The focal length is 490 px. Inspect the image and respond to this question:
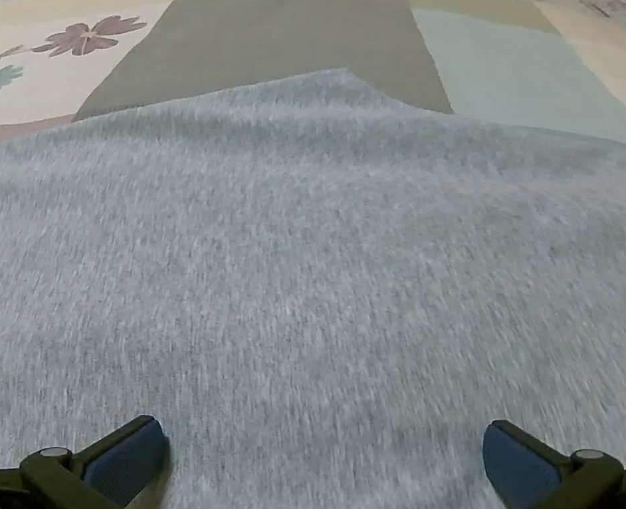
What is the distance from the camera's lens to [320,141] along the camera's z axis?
0.244 m

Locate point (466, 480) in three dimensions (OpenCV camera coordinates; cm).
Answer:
(4.5, 6.5, 12.9)

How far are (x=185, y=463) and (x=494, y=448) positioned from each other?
8.8cm

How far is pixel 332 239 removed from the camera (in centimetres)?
19.9

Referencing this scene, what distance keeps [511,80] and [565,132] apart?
0.074 metres

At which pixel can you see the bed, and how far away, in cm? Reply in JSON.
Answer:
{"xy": [574, 46], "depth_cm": 43.4}

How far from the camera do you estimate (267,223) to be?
206mm

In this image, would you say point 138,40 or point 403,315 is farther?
point 138,40

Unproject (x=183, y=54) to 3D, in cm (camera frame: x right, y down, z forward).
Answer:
(-10.0, -15.7, 35.3)

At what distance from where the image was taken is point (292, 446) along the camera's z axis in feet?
0.451

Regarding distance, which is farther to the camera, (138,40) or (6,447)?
(138,40)

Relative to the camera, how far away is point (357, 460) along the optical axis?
5.29 inches

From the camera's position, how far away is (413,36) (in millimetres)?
390

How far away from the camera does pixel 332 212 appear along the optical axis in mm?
210

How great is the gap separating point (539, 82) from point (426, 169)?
0.644 feet

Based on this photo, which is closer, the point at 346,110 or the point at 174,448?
the point at 174,448

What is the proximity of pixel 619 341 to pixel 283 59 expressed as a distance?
0.286 metres

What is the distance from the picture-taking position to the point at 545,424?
140 millimetres
